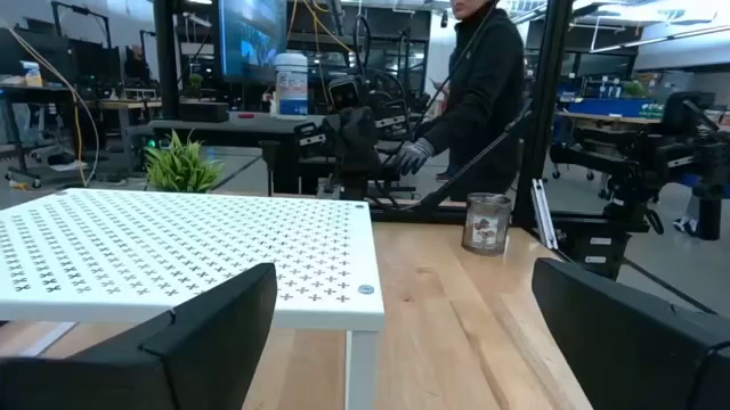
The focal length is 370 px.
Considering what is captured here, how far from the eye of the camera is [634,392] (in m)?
0.071

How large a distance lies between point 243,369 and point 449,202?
2.618 feet

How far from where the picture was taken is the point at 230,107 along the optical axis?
1.299m

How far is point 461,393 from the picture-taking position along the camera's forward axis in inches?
13.00

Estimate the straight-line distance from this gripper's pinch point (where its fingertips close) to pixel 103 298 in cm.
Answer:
17.5

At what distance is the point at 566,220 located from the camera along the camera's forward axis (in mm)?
786

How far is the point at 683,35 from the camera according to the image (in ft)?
13.554

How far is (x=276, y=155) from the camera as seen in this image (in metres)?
1.077

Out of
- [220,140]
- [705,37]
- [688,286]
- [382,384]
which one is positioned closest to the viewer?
[382,384]

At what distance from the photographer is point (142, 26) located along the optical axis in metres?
4.585

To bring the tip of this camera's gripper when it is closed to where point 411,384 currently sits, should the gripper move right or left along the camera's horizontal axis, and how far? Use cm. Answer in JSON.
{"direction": "right", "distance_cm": 2.9}

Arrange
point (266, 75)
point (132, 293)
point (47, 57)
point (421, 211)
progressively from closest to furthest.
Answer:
point (132, 293) < point (421, 211) < point (266, 75) < point (47, 57)

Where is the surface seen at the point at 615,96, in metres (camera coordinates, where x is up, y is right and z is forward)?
(1.406, 3.069, 4.540)

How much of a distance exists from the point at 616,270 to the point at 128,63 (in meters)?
5.512

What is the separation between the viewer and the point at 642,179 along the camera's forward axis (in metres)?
0.749

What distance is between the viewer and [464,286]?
20.47 inches

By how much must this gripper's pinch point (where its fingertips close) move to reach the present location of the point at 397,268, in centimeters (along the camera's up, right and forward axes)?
(-7.1, 3.5, 45.5)

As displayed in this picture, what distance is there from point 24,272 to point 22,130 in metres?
5.085

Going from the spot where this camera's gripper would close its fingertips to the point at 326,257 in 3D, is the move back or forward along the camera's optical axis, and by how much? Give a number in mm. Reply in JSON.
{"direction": "forward", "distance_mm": 153}

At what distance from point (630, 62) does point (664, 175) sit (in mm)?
4875

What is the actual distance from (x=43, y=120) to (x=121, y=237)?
16.662ft

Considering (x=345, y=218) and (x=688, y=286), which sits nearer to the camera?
(x=345, y=218)

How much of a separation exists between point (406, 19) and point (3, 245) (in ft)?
14.746

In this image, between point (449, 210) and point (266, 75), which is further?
point (266, 75)

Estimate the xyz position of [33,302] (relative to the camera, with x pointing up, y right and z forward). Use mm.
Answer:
(-48, -173, 189)

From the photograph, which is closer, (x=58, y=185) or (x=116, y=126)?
(x=58, y=185)

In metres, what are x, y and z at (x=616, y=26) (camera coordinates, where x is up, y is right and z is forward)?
(2.182, 2.963, 4.358)
